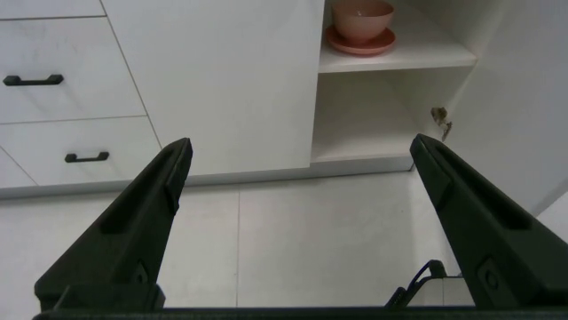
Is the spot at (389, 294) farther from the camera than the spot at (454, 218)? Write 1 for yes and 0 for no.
1
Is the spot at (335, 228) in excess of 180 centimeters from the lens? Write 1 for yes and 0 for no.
0
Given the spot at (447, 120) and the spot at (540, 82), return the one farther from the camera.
The spot at (447, 120)
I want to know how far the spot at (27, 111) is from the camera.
Roughly 63.6 centimeters
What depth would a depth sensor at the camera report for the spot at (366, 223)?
Roughly 81.0 centimeters
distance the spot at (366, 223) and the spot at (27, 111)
Roughly 85.9 centimeters
